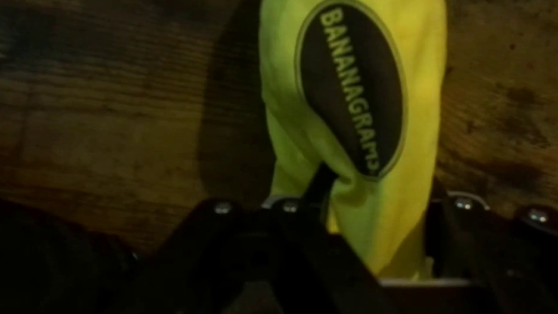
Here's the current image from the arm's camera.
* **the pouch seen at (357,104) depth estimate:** 12.7 centimetres
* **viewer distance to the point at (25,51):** 16.0 centimetres
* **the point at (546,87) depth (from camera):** 21.0 centimetres
